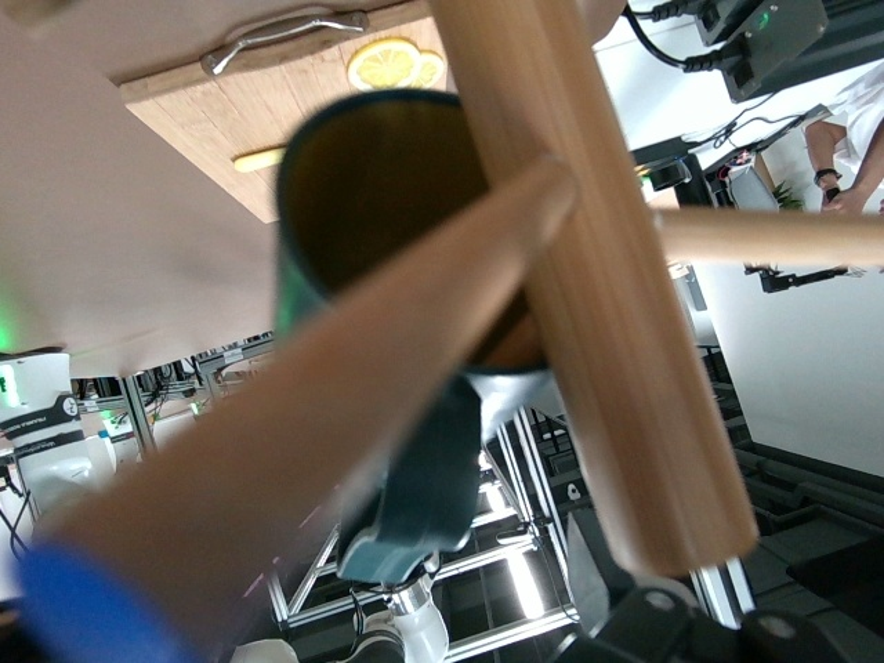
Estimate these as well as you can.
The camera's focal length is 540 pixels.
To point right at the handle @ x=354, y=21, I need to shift 5.4 centimeters left and 26.3 centimeters up.
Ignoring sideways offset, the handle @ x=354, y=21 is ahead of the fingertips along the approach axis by 22.8 centimeters.
